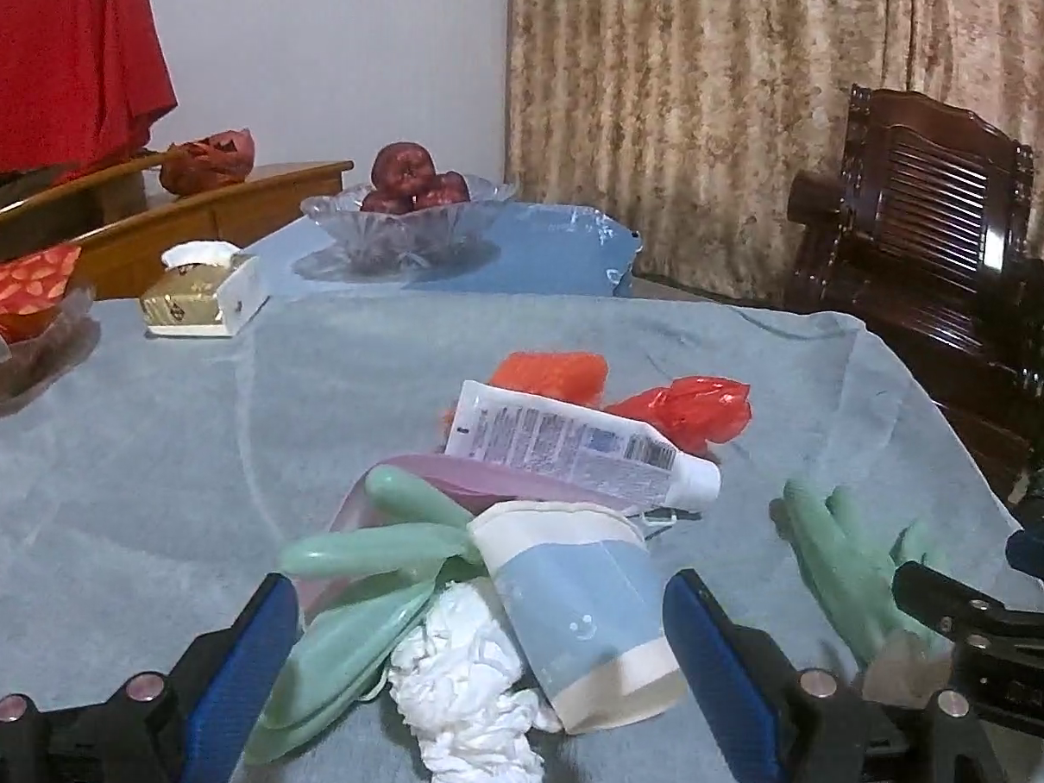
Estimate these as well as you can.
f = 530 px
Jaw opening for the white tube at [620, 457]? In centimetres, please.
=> 3.7 cm
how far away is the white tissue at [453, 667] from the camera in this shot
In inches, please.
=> 6.0 in
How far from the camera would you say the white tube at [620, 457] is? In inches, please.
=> 9.5 in
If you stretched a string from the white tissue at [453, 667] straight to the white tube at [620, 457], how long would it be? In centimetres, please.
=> 13.2 cm
